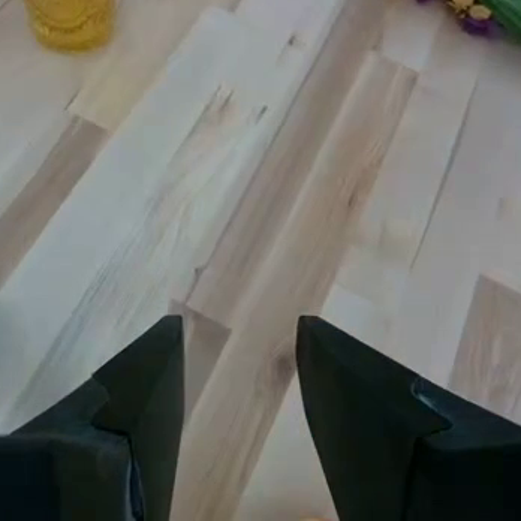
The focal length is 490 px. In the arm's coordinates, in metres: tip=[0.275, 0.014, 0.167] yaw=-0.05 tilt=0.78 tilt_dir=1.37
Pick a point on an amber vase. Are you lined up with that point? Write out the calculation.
Amber vase: pixel (69, 6)
Where the gripper would land if lowered straight down: (171, 420)
Offset right in the image ≈ -0.078 m
Offset up in the image ≈ 0.258 m
Image right, in the arm's axes = (cos(yaw), sin(yaw)) = (cos(-0.05), sin(-0.05)) = (0.999, -0.050)
Image up, in the arm's axes = (-sin(yaw), cos(yaw)) = (0.050, 0.999)
Move = offset right × image right + offset up × image up = -0.078 × (0.999, -0.050) + 0.258 × (0.050, 0.999) = (-0.065, 0.262) m
Target = tip + move = (0.275, 0.014) + (-0.065, 0.262) = (0.210, 0.276) m
Length of the move = √((-0.065)² + 0.262²) = 0.270 m
Lined up (within 0.02 m)? 0.270 ≥ 0.02, so no
